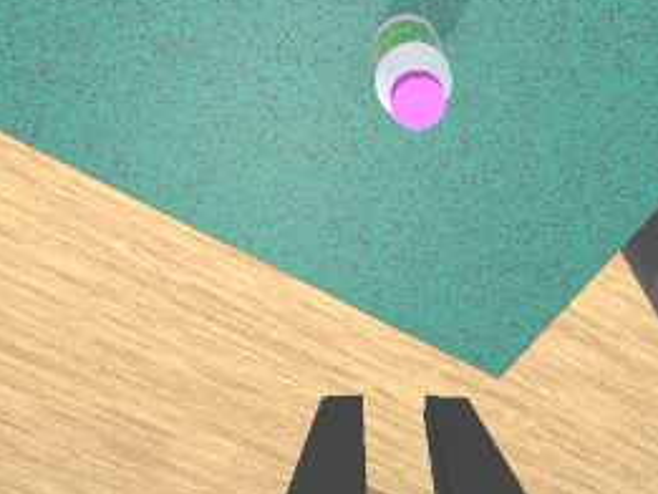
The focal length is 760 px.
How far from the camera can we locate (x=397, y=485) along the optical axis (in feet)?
6.649

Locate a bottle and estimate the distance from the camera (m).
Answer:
(412, 71), 0.417 m

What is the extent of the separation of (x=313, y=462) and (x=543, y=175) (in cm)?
45.9

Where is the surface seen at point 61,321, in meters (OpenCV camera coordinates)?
(-0.622, 0.173, 1.766)

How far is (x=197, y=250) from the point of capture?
5.434 feet

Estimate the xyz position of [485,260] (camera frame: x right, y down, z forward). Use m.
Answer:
(0.121, 0.011, 0.592)

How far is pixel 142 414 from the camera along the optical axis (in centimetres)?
191.5

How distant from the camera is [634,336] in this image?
1753mm

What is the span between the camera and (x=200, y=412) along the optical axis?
1906 millimetres

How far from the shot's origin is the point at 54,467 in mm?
2022

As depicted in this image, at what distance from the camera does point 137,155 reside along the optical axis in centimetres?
55.0

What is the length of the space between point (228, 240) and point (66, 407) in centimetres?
149.7

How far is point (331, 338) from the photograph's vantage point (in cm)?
177.6
